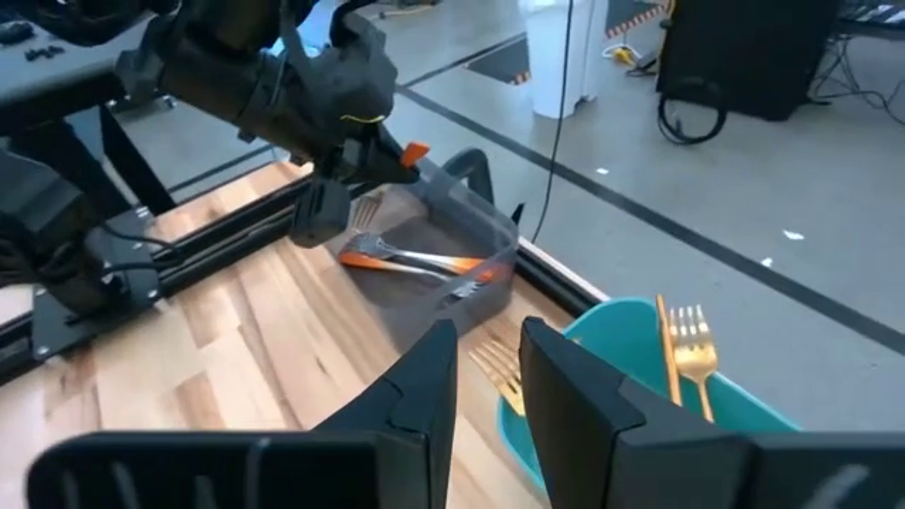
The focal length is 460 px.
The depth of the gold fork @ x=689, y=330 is 0.318m.
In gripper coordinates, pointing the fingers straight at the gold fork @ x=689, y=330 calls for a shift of 0.157m to the right and 0.104m down.
